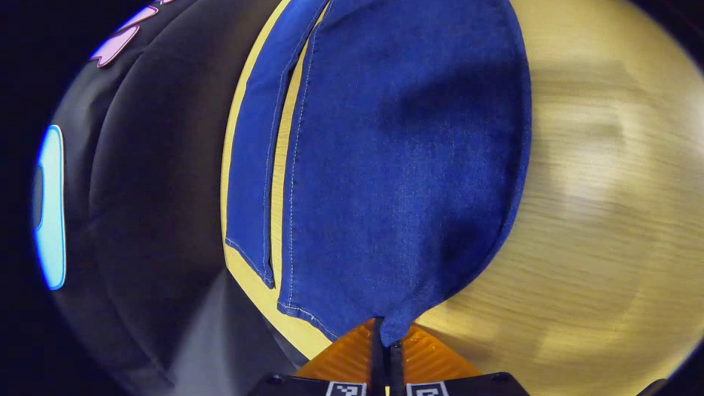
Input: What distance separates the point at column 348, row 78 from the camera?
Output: 140mm.
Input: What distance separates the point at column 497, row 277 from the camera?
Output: 79mm.
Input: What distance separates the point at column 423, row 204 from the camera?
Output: 103mm.
